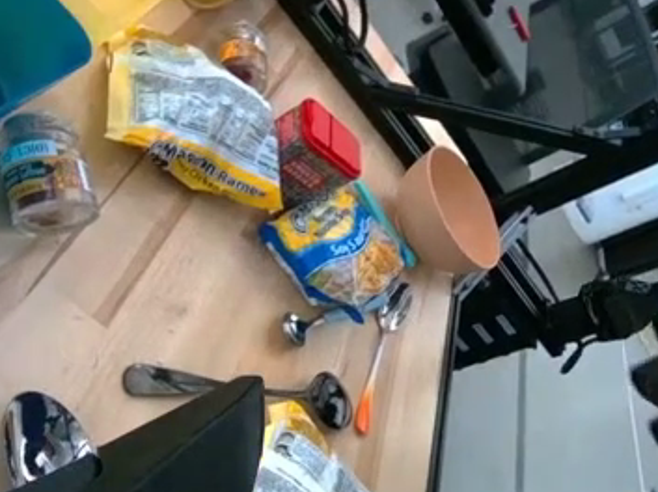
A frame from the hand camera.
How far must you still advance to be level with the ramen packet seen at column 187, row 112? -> approx. 31.9 cm
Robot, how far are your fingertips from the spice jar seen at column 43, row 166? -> approx. 29.7 cm
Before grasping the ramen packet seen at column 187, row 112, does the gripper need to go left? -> yes
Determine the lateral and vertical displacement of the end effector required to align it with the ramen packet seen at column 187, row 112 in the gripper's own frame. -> 16.4 cm to the left; 3.3 cm up
